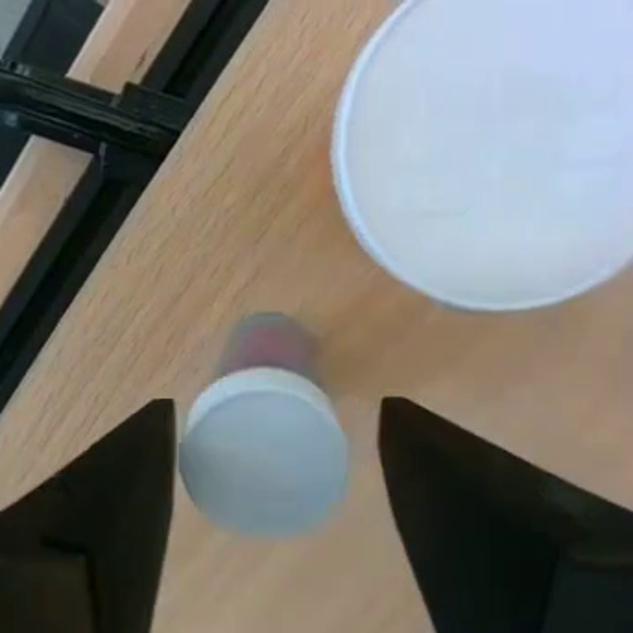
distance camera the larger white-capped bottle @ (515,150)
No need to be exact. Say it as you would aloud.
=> seventy-seven millimetres
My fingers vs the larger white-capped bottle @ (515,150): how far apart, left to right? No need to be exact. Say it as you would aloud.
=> twenty-six millimetres right
